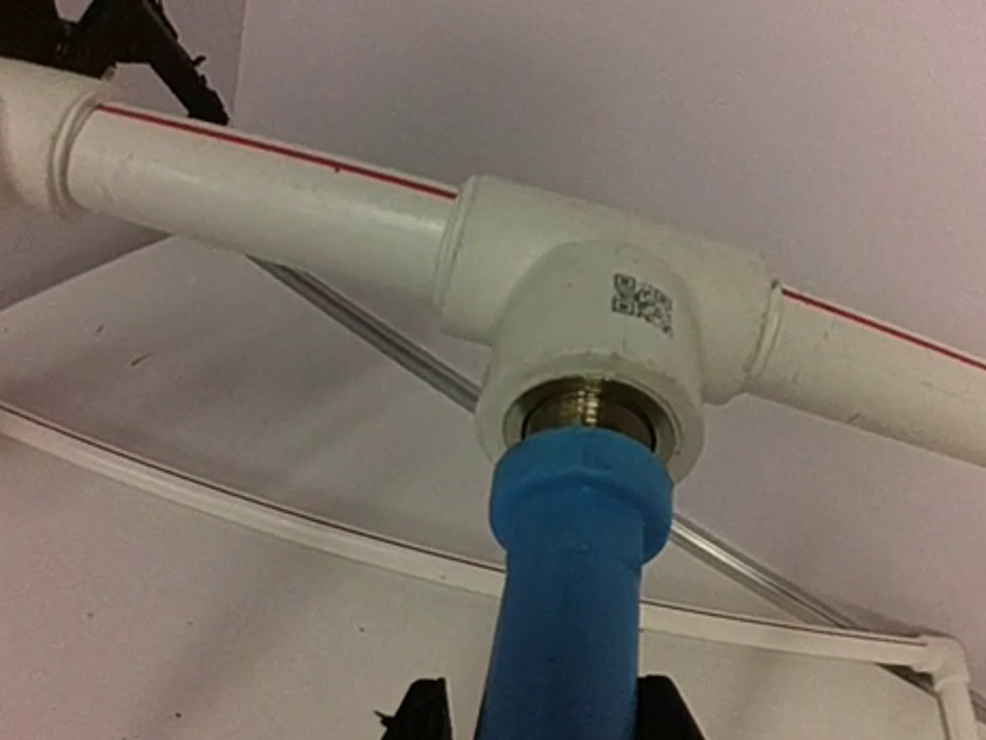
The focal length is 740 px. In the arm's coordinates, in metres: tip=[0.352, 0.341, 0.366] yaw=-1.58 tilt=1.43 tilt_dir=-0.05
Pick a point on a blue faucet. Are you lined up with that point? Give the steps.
Blue faucet: at (572, 636)
Going straight down, the gripper lands at: (560, 704)
Gap right in the picture ≈ -0.004 m
Gap up in the picture ≈ -0.001 m
Picture right, in the arm's axes = (cos(yaw), sin(yaw)) = (cos(-1.58), sin(-1.58)) = (-0.009, -1.000)
Picture up, in the arm's axes = (-sin(yaw), cos(yaw)) = (1.000, -0.009)
Move = gap right × picture right + gap up × picture up = -0.004 × (-0.009, -1.000) + (-0.001) × (1.000, -0.009) = (-0.001, 0.004) m
New position = tip + move = (0.352, 0.341) + (-0.001, 0.004) = (0.351, 0.345) m
Distance to move = √((-0.001)² + 0.004²) = 0.004 m
Lined up (within 0.02 m)? 0.004 < 0.02, so yes
